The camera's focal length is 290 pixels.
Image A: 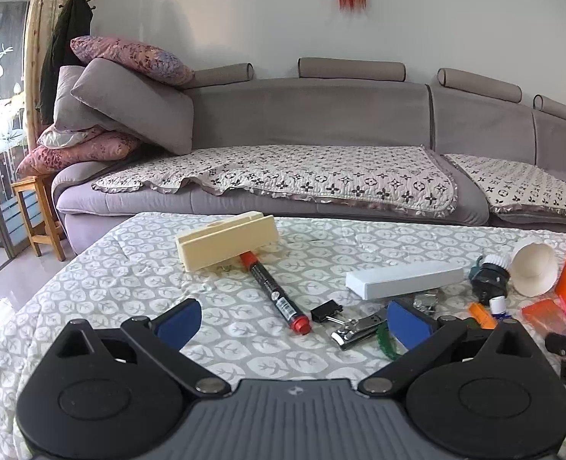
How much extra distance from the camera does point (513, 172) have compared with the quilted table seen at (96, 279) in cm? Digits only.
54.7
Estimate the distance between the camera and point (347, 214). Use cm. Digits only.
69.1
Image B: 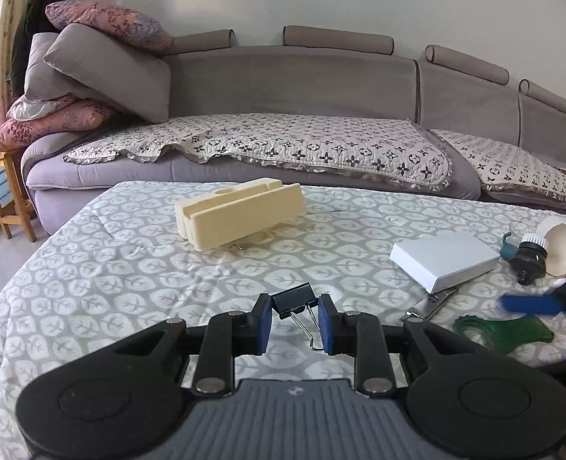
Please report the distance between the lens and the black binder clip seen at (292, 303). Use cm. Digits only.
13.5
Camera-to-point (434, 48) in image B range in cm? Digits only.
102.3
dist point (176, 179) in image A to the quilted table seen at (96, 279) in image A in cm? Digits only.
56.9
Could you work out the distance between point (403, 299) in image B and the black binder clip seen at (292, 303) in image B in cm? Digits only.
8.7
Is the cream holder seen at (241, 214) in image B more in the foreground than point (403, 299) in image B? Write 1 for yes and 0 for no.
0
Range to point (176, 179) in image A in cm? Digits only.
77.8
